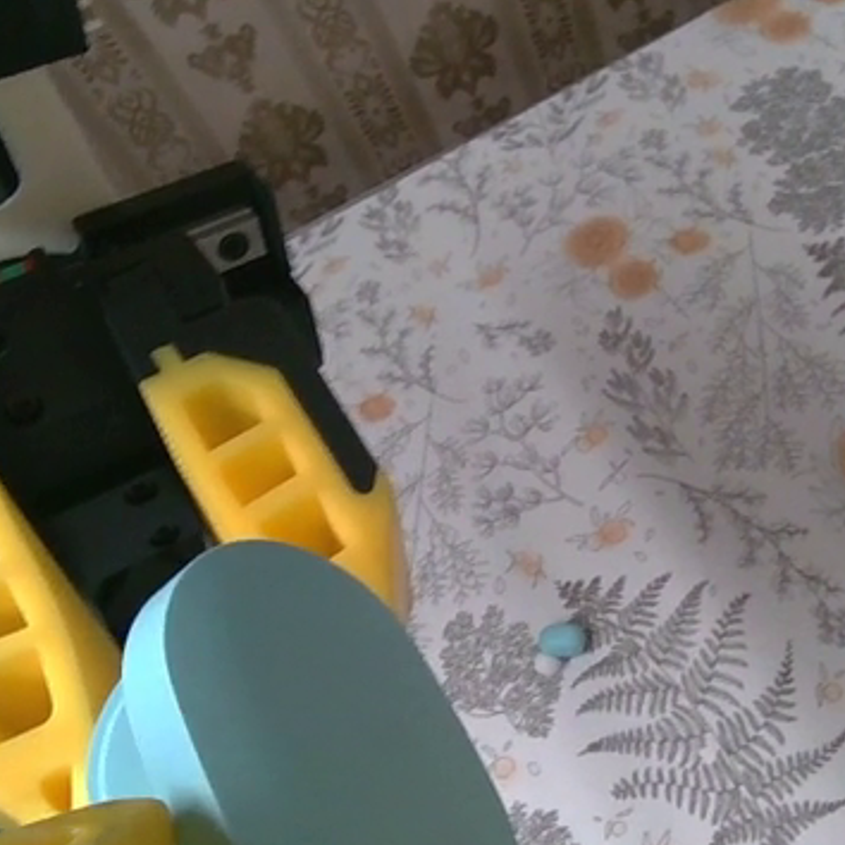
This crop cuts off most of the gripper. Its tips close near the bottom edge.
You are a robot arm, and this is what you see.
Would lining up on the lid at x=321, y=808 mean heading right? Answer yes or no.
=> no
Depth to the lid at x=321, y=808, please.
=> It's roughly 0.101 m from the lens.
